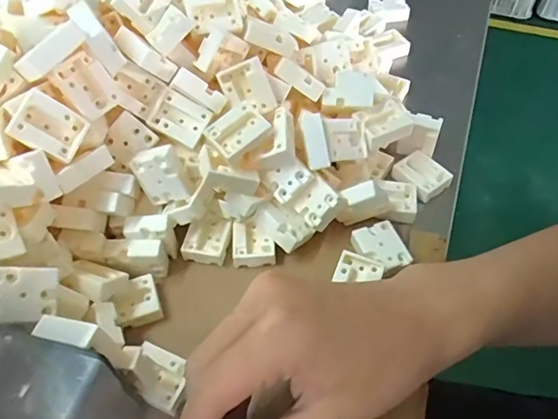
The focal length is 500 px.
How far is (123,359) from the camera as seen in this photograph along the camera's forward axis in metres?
0.25

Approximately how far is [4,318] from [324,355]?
159mm

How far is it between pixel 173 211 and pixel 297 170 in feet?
0.28

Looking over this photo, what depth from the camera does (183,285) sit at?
1.082 feet

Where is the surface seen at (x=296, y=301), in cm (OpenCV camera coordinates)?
(0.7, 3.8, 20.6)

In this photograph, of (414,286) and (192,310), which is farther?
(192,310)

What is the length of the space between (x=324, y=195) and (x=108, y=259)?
143 mm

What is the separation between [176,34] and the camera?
0.31m

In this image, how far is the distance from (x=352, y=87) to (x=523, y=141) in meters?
1.61

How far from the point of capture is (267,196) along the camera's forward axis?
0.33 m

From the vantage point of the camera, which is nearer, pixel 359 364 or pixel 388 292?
pixel 359 364

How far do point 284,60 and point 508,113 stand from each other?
160.9 centimetres

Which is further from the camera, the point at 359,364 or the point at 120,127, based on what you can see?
the point at 120,127

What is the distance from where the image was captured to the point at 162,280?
33.0 centimetres

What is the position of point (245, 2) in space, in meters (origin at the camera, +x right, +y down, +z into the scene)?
(-0.026, -0.159, 0.383)

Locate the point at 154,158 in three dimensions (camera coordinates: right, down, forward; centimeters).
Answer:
(-7.6, -3.1, 30.6)

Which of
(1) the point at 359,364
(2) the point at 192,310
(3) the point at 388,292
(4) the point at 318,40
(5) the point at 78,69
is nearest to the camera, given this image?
(1) the point at 359,364

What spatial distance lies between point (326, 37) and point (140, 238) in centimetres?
22.0

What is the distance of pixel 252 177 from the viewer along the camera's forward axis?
1.031 feet

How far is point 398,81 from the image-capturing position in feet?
1.43

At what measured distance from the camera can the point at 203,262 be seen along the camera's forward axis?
0.34 metres

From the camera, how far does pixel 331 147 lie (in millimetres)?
323

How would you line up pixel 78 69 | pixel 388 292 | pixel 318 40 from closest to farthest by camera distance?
pixel 388 292 → pixel 78 69 → pixel 318 40
